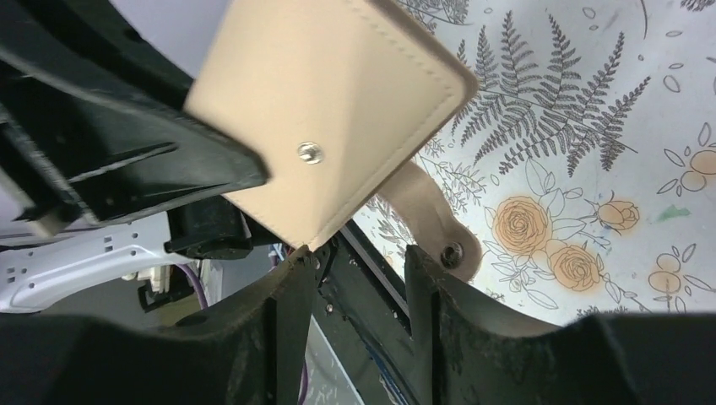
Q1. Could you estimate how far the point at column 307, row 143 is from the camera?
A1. The depth is 12.4 cm.

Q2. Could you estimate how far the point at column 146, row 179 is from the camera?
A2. The depth is 15.6 cm.

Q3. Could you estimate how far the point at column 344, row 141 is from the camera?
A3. The depth is 11.8 cm.

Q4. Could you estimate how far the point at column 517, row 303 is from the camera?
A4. The depth is 24.6 cm.

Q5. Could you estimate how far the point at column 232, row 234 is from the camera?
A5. The depth is 38.6 cm.

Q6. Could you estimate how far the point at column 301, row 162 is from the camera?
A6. The depth is 13.1 cm.

